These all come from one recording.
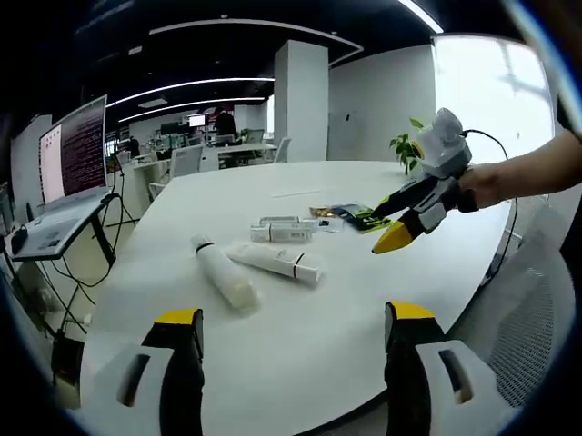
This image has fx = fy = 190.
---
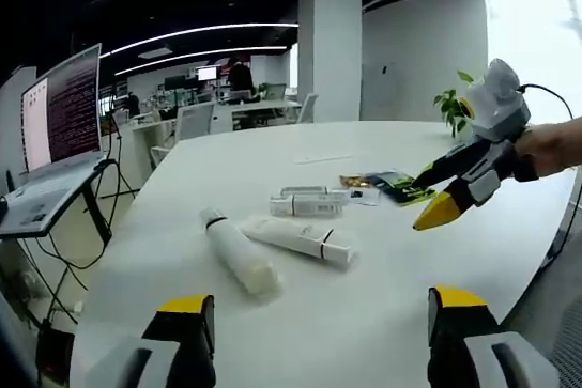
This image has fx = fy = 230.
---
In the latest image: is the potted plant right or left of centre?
right

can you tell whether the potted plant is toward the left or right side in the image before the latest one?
right

